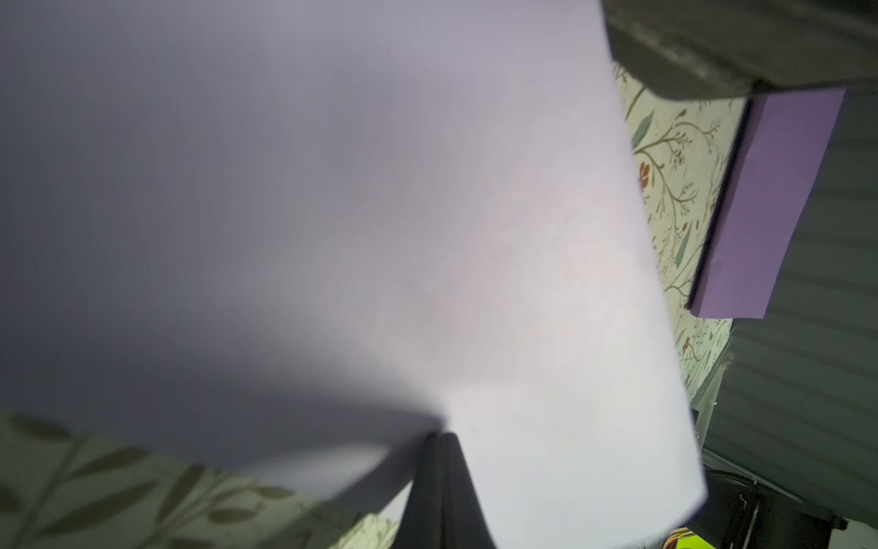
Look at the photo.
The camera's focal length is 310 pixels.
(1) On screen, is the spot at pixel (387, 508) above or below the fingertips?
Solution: below
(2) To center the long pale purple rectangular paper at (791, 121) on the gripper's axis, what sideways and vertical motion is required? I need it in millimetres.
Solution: right 267, then up 80
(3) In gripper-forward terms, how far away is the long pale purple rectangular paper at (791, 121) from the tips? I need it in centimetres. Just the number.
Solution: 19.1
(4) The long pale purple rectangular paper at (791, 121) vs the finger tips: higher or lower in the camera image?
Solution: higher
